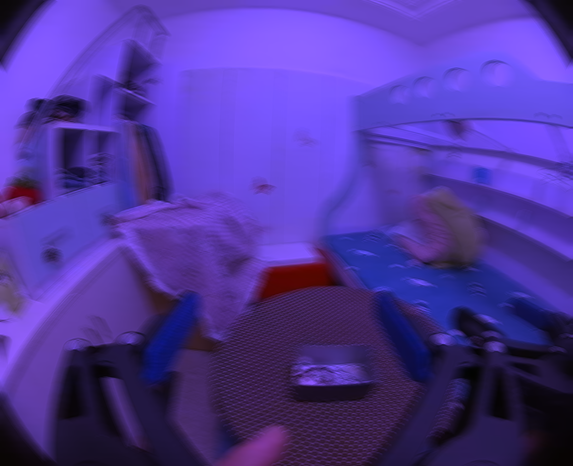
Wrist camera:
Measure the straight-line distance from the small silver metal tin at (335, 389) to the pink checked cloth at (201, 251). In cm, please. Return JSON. {"estimate_cm": 82.8}
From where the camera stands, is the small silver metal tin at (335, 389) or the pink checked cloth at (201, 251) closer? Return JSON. {"estimate": "small silver metal tin"}
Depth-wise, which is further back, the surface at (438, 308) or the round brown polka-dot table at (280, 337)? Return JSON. {"estimate": "surface at (438, 308)"}
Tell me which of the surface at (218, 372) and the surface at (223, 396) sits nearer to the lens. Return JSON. {"estimate": "surface at (223, 396)"}
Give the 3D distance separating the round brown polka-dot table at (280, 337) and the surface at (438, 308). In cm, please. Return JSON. {"estimate_cm": 91.8}
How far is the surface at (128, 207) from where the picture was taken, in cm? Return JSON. {"estimate_cm": 96.5}
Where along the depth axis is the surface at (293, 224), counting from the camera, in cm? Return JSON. {"estimate_cm": 182.3}
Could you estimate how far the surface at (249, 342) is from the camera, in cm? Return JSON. {"estimate_cm": 46.4}
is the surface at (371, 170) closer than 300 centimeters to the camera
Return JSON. {"estimate": true}
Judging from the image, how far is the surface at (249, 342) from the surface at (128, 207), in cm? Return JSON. {"estimate_cm": 99.8}
